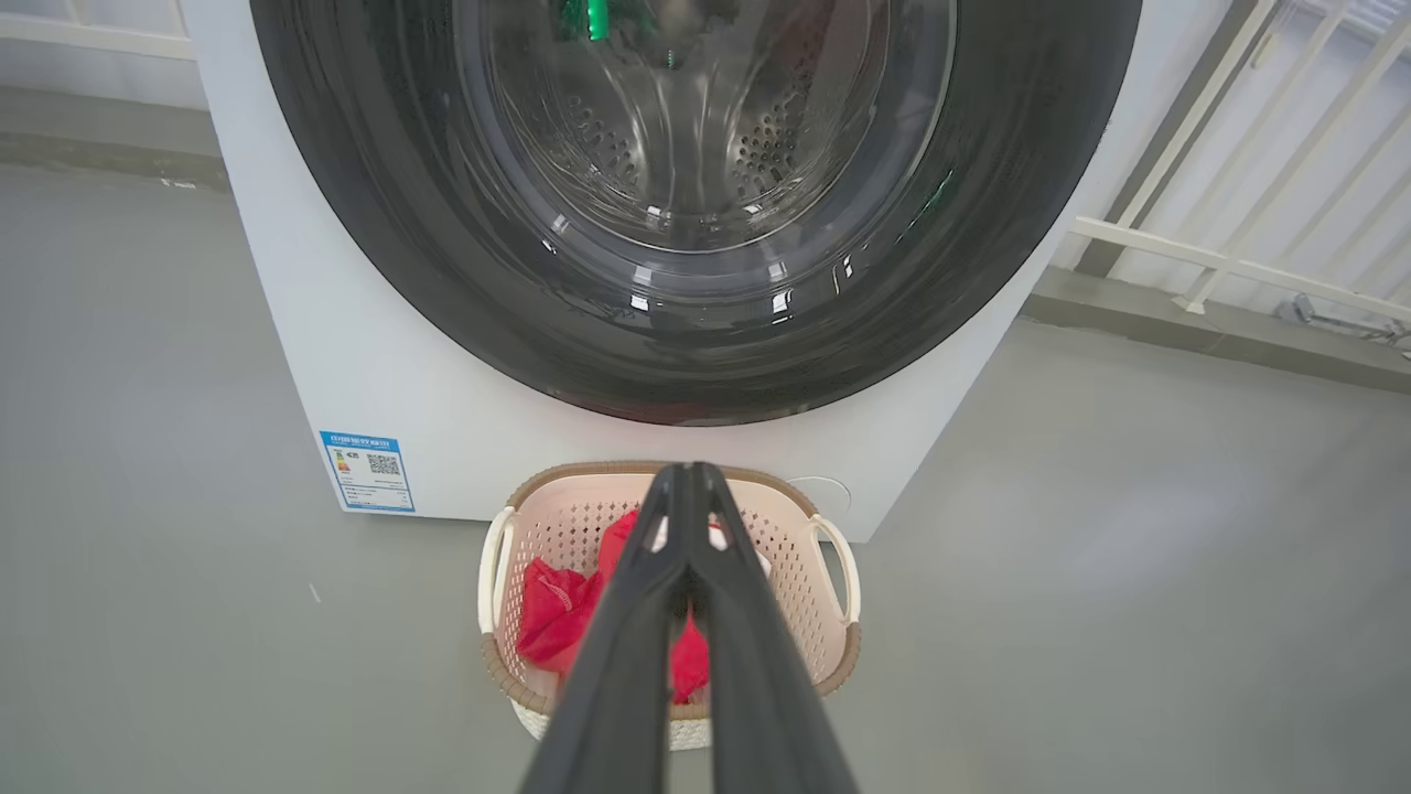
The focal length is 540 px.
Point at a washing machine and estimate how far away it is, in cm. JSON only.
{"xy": [654, 229], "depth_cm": 42.0}
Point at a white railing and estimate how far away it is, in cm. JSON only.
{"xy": [163, 45], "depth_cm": 94.4}
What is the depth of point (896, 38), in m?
0.34
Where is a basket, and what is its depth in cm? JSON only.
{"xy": [566, 505], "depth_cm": 50.7}
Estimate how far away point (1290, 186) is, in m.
1.25
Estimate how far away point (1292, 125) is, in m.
1.16
